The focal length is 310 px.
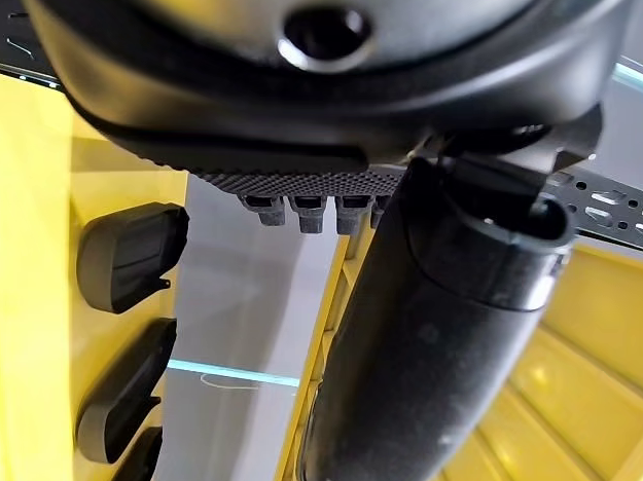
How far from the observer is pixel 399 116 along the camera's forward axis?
0.05 metres

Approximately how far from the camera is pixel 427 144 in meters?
0.06

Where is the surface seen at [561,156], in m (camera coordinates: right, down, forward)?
(0.045, -0.016, 0.056)

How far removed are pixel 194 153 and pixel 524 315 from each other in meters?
0.08

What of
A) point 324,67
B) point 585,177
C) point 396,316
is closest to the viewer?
point 324,67

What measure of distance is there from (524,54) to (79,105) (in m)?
0.08

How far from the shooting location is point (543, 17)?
0.136 feet

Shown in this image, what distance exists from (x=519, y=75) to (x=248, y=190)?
8.1cm

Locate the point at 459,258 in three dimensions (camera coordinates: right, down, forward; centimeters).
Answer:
(2.8, 0.4, 6.2)

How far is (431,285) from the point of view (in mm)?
67

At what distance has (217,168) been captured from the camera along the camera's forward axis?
0.07m

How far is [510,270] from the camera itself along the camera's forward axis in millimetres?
59

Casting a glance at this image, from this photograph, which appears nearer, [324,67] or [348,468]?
[324,67]

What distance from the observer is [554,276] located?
6.1 cm

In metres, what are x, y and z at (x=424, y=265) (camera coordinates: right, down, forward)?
(0.022, 0.006, 0.066)

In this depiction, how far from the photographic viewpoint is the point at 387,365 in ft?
0.25

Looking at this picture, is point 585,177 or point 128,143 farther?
point 585,177

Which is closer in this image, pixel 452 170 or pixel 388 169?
pixel 452 170

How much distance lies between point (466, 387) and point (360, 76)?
7.3cm

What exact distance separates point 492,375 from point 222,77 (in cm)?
8.5

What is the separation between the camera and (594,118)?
54 mm

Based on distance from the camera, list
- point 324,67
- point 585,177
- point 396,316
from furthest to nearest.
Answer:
point 585,177 → point 396,316 → point 324,67

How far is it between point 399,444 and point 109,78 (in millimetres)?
102
